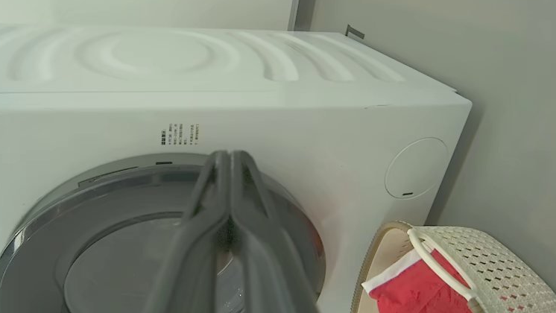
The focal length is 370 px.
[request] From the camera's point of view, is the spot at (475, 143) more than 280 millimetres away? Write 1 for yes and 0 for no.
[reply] 1
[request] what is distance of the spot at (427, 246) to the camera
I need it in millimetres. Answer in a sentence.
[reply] The spot at (427, 246) sits about 502 millimetres away.
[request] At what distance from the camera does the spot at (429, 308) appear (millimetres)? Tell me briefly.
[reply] 500 millimetres or so.
